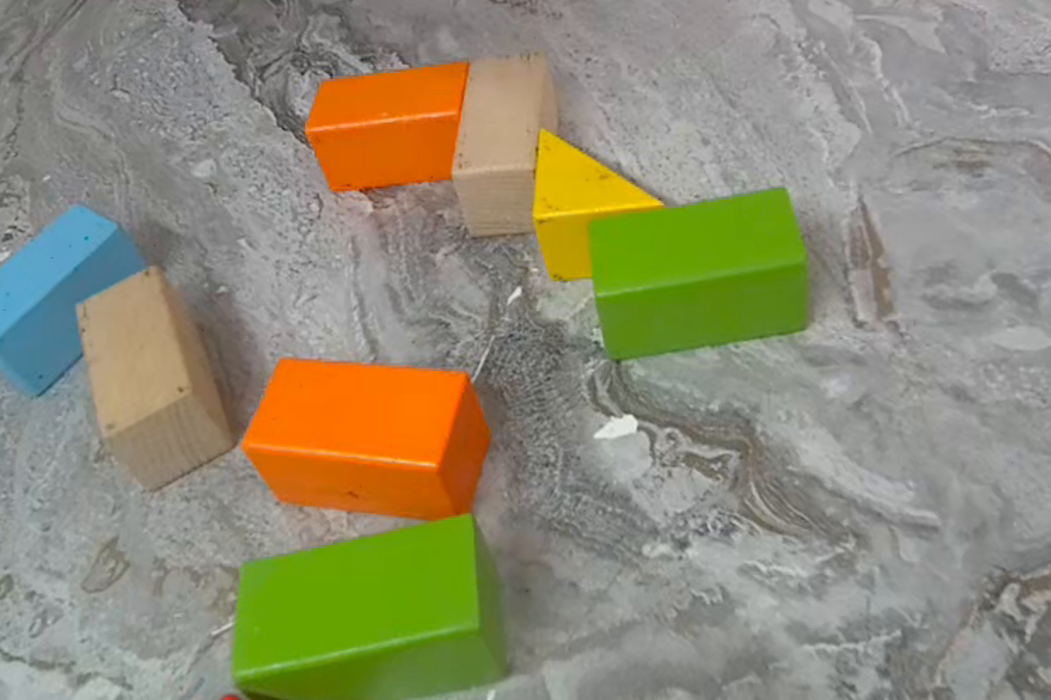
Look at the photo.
Operator: What would the green brick at (697, 276) measure tip to tip?
A) 3 centimetres
B) 2 centimetres
C) 6 centimetres
D) 1 centimetre
Robot: C) 6 centimetres
Operator: Which is farther out, the blue block at (79, 257) or the green brick at (697, 276)?
A) the blue block
B) the green brick
Robot: A) the blue block
Operator: Depth to the orange brick at (370, 439), please.
A) 37 centimetres
B) 25 centimetres
Robot: B) 25 centimetres
